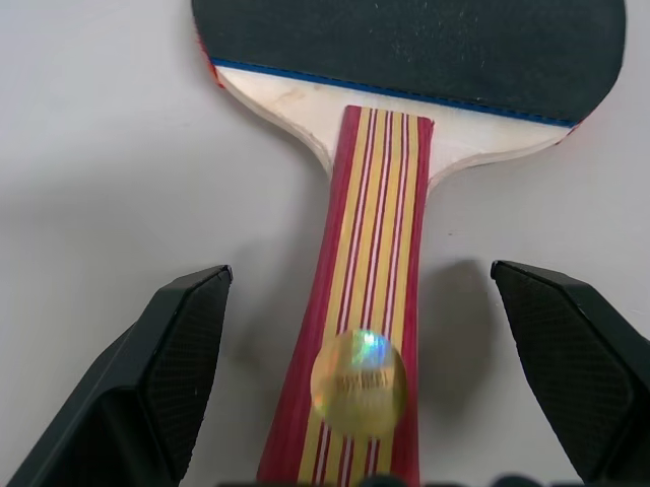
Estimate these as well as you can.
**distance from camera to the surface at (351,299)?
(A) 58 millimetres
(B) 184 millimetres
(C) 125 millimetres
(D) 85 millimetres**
D

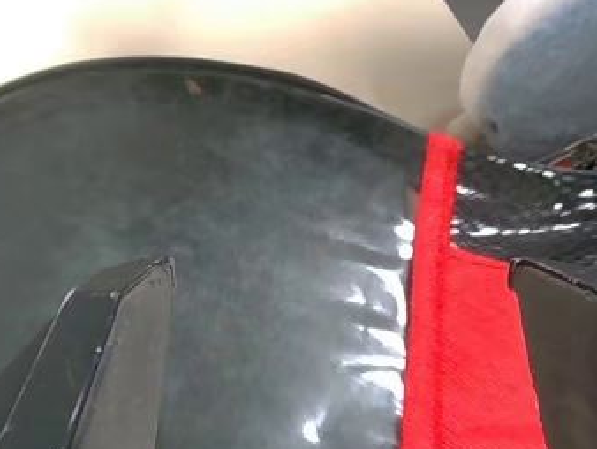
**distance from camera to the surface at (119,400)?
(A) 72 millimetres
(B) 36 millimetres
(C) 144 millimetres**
A

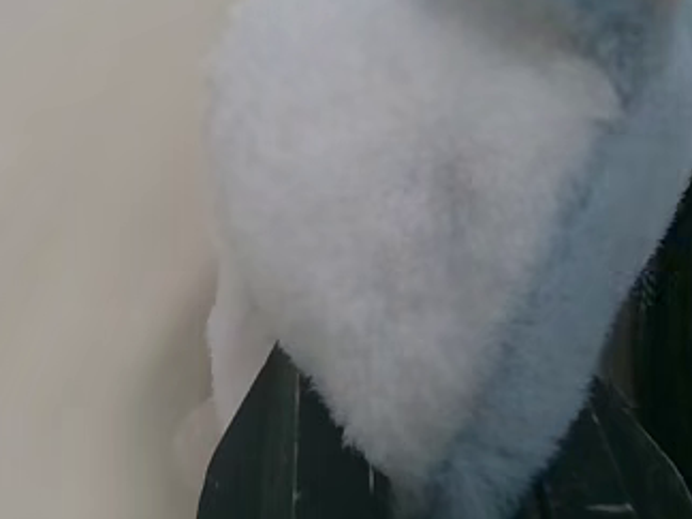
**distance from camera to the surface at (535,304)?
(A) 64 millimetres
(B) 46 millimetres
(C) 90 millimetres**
A

